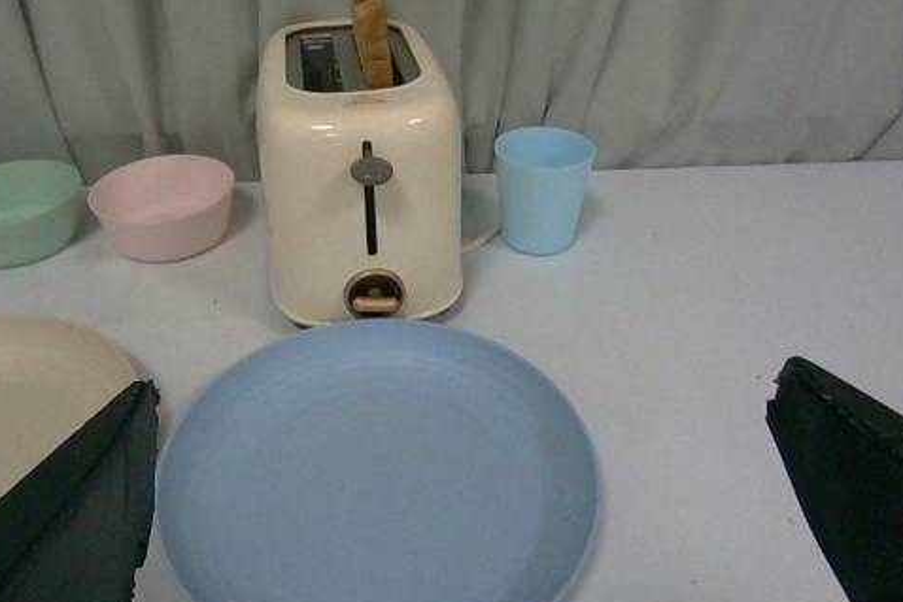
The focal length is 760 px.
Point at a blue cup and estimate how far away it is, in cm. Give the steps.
Position in the image: (554, 180)
Edge pixels: (499, 190), (586, 190)
Size in pixels = 586 - 499 = 87 px
Physical size ≈ 6.6 cm
Depth = focal length × physical size / size in pixels = 760 × 6.6 / 87 = 57.7 cm
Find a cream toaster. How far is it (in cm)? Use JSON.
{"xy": [361, 161], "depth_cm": 43.0}
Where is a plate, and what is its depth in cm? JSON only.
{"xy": [378, 489], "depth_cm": 40.0}
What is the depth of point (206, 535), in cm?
37.4
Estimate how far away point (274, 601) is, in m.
0.34
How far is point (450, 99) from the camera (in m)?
0.47
